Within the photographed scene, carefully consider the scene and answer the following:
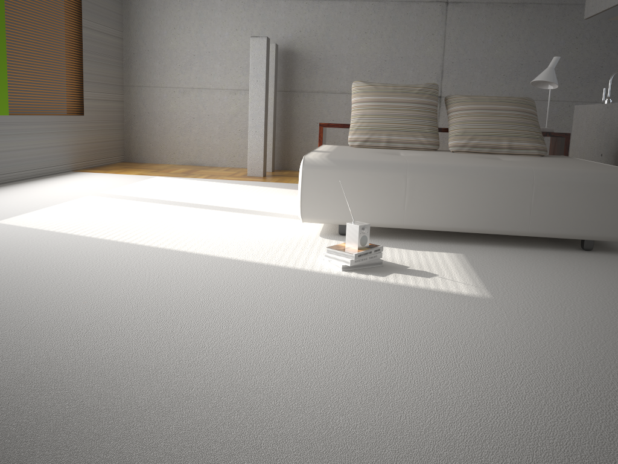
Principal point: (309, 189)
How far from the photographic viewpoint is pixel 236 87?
744 centimetres

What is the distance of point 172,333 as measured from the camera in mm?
1904

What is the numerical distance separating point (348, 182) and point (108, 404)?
223 centimetres

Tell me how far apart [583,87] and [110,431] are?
23.5 feet

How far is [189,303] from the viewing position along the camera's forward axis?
220cm

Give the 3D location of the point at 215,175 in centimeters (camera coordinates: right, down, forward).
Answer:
(-115, -17, 658)

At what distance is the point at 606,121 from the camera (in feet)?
17.3

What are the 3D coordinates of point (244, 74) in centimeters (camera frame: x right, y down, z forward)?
(-90, -159, 740)

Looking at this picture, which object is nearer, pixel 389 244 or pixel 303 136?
pixel 389 244

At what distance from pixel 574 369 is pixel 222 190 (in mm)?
4085

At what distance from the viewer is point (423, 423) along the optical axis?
140cm

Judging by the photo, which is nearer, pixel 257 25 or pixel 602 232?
pixel 602 232

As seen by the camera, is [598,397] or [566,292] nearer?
[598,397]

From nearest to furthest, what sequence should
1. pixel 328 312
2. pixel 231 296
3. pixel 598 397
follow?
1. pixel 598 397
2. pixel 328 312
3. pixel 231 296

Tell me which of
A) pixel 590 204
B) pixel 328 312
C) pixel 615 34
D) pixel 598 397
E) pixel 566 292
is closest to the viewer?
pixel 598 397

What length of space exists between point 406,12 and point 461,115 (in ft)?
9.70

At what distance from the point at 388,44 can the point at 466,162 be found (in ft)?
13.3

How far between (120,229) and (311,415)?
244 centimetres

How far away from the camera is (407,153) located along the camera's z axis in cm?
424

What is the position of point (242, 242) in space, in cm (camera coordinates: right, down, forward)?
(-40, 33, 326)

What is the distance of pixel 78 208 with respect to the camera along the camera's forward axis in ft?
13.5

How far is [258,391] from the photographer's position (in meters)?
1.53

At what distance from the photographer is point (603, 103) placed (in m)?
5.52
